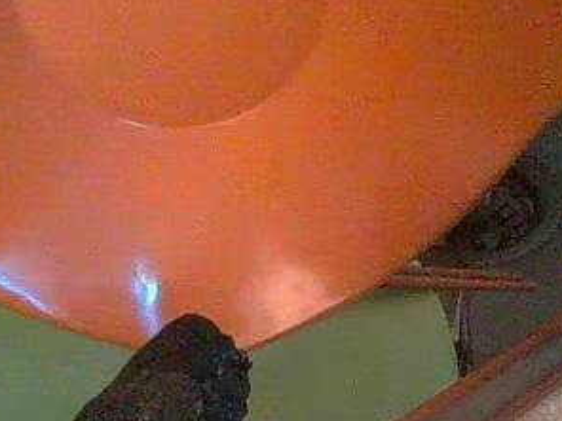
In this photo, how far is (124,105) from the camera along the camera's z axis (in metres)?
0.226

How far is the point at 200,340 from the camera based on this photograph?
100mm

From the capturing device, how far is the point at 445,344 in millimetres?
350

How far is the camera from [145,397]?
8.0cm

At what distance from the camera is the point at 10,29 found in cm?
21.2

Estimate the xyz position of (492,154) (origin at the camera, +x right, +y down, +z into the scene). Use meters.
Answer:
(0.055, -0.014, 0.197)

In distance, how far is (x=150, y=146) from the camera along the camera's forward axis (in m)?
0.230

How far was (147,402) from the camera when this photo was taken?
3.09 inches

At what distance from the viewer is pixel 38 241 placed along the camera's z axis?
0.744ft

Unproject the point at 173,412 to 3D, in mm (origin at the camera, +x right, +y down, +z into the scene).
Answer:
(-11, 21, 79)

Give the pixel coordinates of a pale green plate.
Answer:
(306, 399)
